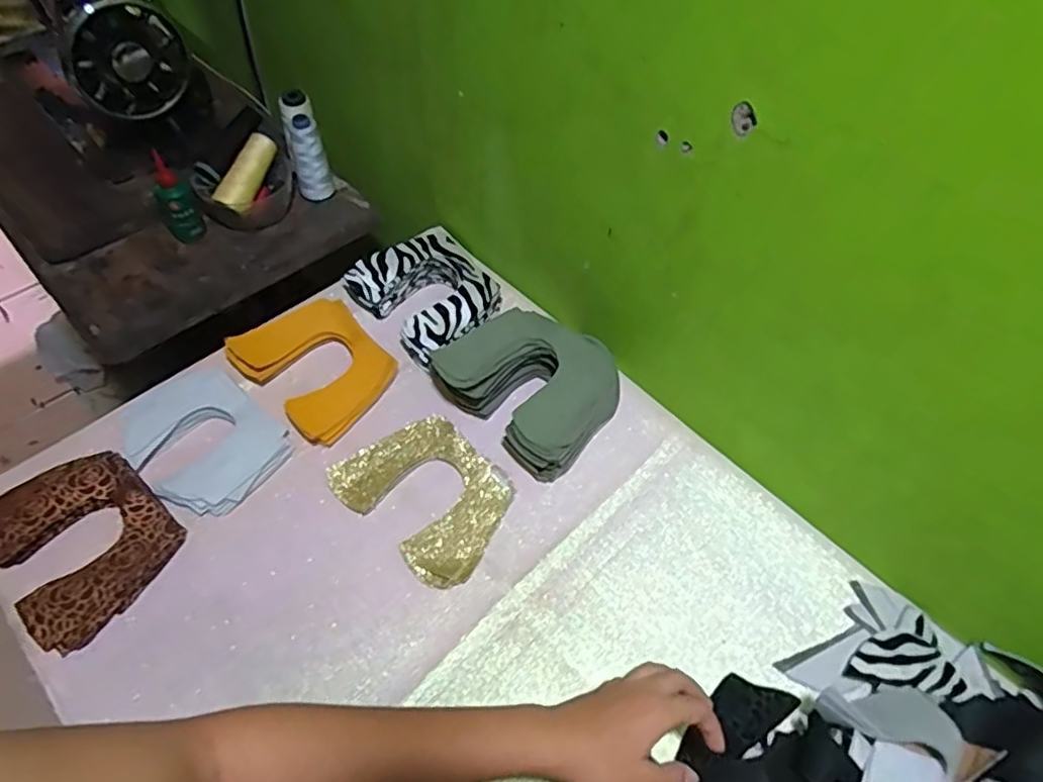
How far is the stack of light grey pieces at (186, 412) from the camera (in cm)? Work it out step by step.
Opposite edges: (147, 392), (246, 498)
Real size ≈ 14.6 cm
Size in the image = sqrt((246 - 147)^2 + (498 - 392)^2) = 145 px
Focal length ≈ 640 px
Distance = focal length * real size / size in the image = 640 * 14.6 / 145 = 64.4 cm
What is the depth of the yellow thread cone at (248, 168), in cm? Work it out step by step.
Opposite edges: (270, 138), (227, 207)
Real size ≈ 10.6 cm
Size in the image = sqrt((270 - 227)^2 + (207 - 138)^2) = 81 px
Distance = focal length * real size / size in the image = 640 * 10.6 / 81 = 83.8 cm
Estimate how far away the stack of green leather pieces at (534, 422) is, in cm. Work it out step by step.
Opposite edges: (438, 348), (570, 467)
Real size ≈ 19.0 cm
Size in the image = sqrt((570 - 438)^2 + (467 - 348)^2) = 178 px
Distance = focal length * real size / size in the image = 640 * 19.0 / 178 = 68.3 cm
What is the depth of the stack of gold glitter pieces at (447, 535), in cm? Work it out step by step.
Opposite edges: (344, 459), (466, 581)
Real size ≈ 17.2 cm
Size in the image = sqrt((466 - 344)^2 + (581 - 459)^2) = 173 px
Distance = focal length * real size / size in the image = 640 * 17.2 / 173 = 63.6 cm
